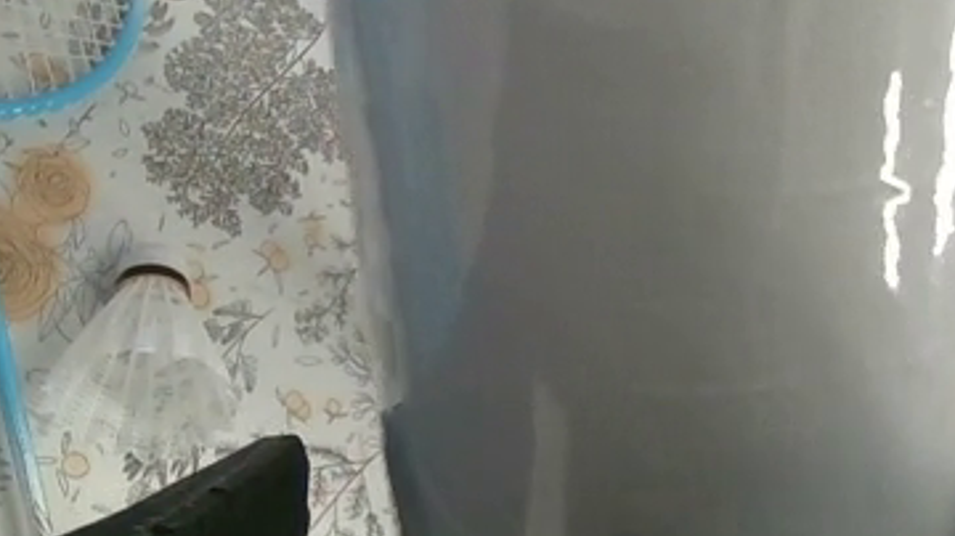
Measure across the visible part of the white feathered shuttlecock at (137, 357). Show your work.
Actual size ≈ 6.9 cm
Opposite edges: (87, 324), (231, 419)
Size in the image = sqrt((231 - 87)^2 + (419 - 324)^2) = 173 px
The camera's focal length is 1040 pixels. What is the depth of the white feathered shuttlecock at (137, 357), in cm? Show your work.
Depth = focal length * actual size / size in the image = 1040 * 6.9 / 173 = 41.5 cm
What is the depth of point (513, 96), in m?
0.076
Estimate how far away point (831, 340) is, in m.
0.083
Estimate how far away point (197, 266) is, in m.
0.429
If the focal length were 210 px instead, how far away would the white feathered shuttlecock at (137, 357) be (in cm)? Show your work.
Depth = focal length * actual size / size in the image = 210 * 6.9 / 173 = 8.4 cm
